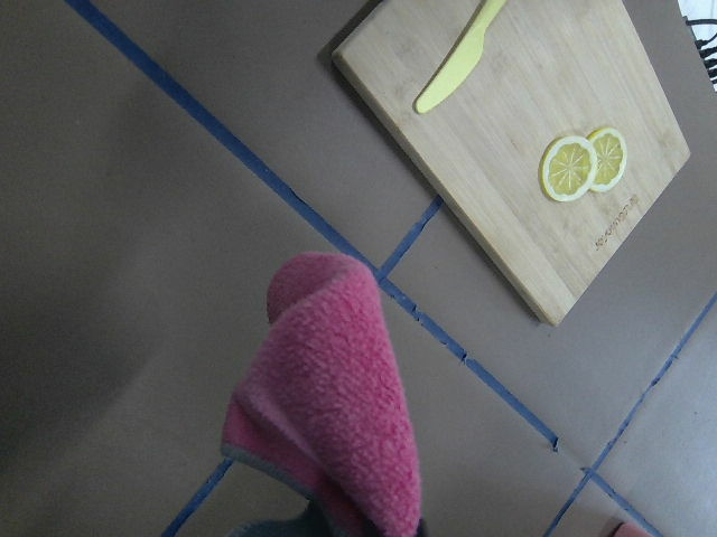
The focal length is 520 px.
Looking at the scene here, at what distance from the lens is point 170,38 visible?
32.3cm

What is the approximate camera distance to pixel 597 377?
579 millimetres

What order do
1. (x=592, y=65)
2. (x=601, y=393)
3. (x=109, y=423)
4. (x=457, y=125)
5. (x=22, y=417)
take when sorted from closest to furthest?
1. (x=22, y=417)
2. (x=109, y=423)
3. (x=457, y=125)
4. (x=592, y=65)
5. (x=601, y=393)

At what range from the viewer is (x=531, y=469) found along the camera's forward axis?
1.857ft

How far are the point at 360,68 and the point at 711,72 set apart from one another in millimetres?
423

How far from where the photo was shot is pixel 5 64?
0.290 m

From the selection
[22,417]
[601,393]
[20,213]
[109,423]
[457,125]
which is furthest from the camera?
[601,393]

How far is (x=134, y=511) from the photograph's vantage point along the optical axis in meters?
0.382

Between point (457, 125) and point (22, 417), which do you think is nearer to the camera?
point (22, 417)

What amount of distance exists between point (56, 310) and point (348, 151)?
8.88 inches

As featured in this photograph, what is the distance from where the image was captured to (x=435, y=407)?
486mm

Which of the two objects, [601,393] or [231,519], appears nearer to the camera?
[231,519]

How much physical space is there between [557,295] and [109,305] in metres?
0.389

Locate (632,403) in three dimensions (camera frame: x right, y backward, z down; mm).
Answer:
(325, -619, 157)

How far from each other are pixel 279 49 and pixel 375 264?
0.175m

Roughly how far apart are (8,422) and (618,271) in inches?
21.92

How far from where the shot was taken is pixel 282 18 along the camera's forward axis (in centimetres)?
34.9

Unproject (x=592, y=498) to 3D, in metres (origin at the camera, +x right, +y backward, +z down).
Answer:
(0.281, -0.628, 0.274)

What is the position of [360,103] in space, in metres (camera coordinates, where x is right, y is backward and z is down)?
(0.001, -0.387, -0.125)

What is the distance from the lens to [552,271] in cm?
49.1

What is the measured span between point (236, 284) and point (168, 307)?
0.049 meters

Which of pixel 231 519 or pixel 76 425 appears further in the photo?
pixel 231 519

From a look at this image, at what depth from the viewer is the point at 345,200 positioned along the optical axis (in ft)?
1.308
